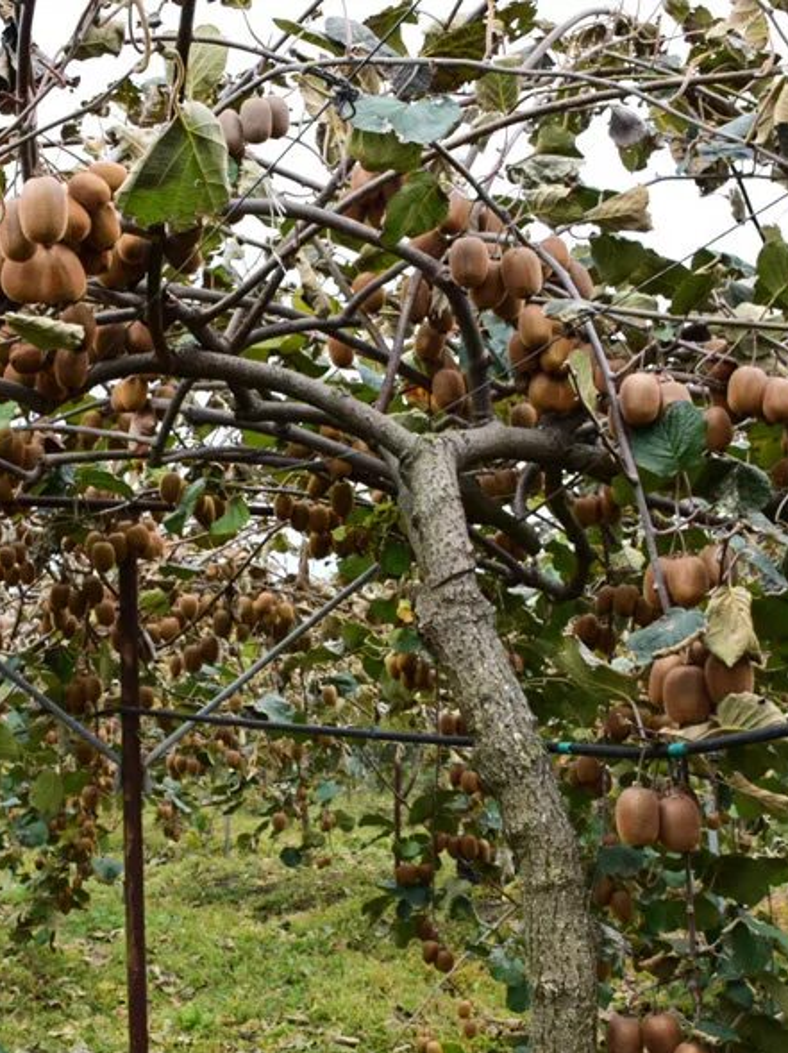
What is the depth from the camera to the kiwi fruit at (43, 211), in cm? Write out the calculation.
Edges: (44, 175), (44, 246)
Actual size across the view ≈ 6.8 cm
Size in pixels = 246 − 175 = 71 px
Focal length ≈ 1160 px
Distance from the camera = focal length × actual size ÷ size in pixels = 1160 × 6.8 ÷ 71 = 111.1 cm
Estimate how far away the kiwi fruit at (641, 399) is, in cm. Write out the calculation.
Edges: (641, 371), (641, 427)
Actual size across the view ≈ 7.4 cm
Size in pixels = 427 − 371 = 56 px
Distance from the camera = focal length × actual size ÷ size in pixels = 1160 × 7.4 ÷ 56 = 153.3 cm
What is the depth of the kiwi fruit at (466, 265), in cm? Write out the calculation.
Edges: (469, 235), (469, 288)
Actual size across the view ≈ 7.5 cm
Size in pixels = 288 − 235 = 53 px
Distance from the camera = focal length × actual size ÷ size in pixels = 1160 × 7.5 ÷ 53 = 164.2 cm
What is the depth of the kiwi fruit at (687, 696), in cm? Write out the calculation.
Edges: (682, 664), (682, 727)
Actual size across the view ≈ 7.1 cm
Size in pixels = 727 − 664 = 63 px
Distance from the camera = focal length × actual size ÷ size in pixels = 1160 × 7.1 ÷ 63 = 130.7 cm
